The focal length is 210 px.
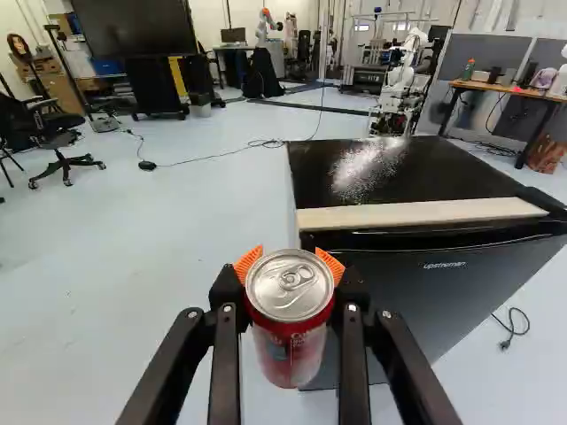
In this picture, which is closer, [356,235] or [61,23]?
[356,235]

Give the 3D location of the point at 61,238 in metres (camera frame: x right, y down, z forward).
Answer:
(-1.577, 0.112, 1.413)

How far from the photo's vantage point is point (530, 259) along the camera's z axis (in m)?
0.373

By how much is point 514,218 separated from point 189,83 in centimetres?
521.0

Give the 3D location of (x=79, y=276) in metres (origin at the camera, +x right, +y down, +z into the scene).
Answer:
(-1.197, 0.306, 1.168)

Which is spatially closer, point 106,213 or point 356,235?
point 356,235

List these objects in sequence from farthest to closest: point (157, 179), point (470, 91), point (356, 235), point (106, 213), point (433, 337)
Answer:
point (470, 91), point (157, 179), point (106, 213), point (433, 337), point (356, 235)

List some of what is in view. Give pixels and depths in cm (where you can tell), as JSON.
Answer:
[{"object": "fridge", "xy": [443, 297], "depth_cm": 41.9}, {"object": "can", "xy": [287, 328]}, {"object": "floor", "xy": [134, 300], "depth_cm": 105.9}]

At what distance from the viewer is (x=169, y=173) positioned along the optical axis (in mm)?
2155

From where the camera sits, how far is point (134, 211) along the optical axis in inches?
65.43

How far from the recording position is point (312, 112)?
13.396 feet

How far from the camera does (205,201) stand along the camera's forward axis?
5.775ft

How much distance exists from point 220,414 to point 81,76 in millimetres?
5907

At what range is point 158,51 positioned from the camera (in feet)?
9.673

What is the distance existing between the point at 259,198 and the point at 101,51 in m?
3.529

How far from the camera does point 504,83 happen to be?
2.291 metres

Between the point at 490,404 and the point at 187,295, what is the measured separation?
1369 millimetres

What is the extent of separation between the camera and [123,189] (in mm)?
1910
